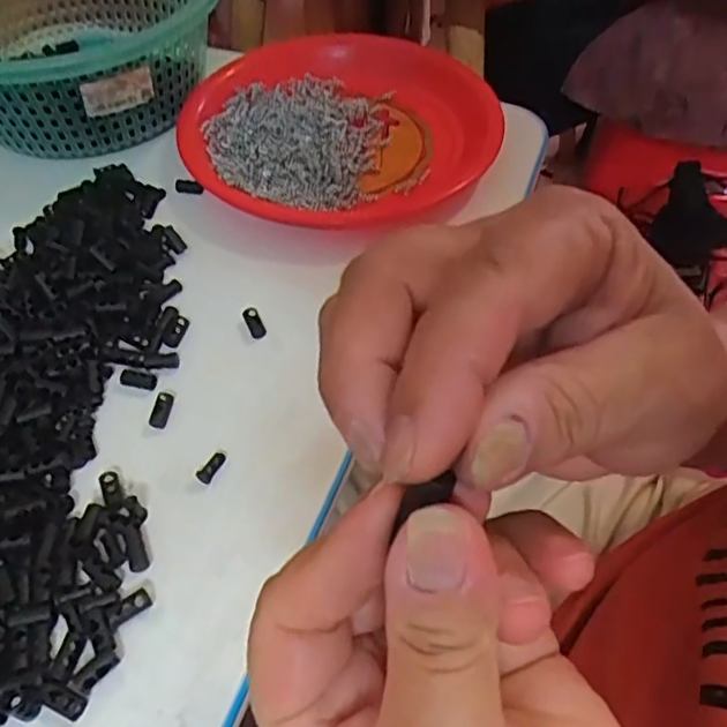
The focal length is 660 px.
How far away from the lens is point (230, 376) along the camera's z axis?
0.37 meters

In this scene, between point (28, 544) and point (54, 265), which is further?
point (54, 265)

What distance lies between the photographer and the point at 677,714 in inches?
9.69

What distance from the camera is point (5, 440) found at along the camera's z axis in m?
0.33

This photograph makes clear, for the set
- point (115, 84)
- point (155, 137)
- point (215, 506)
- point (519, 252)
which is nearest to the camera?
point (519, 252)

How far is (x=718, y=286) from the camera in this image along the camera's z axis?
0.67m

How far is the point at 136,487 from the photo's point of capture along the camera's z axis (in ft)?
1.08

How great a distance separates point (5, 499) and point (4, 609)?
0.05m

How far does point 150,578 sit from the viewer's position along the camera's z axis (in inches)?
11.76

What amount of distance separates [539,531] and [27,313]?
0.34m

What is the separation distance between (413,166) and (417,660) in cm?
41.0

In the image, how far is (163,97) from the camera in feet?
1.60

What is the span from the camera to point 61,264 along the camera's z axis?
403 mm

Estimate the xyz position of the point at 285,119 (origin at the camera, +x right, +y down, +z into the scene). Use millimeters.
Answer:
(-59, -185, 502)

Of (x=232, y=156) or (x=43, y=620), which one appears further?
(x=232, y=156)

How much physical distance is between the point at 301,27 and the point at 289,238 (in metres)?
1.18

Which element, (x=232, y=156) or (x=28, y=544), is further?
(x=232, y=156)

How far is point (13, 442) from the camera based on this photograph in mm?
330

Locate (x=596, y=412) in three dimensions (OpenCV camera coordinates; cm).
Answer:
(4.8, 1.0, 13.7)

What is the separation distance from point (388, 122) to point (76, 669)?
0.42 m

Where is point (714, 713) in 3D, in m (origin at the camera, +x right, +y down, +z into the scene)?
(0.121, 0.121, 0.228)

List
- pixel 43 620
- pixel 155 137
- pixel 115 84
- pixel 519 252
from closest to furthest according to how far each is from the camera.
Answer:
pixel 519 252 → pixel 43 620 → pixel 115 84 → pixel 155 137

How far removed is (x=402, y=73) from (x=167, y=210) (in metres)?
0.23
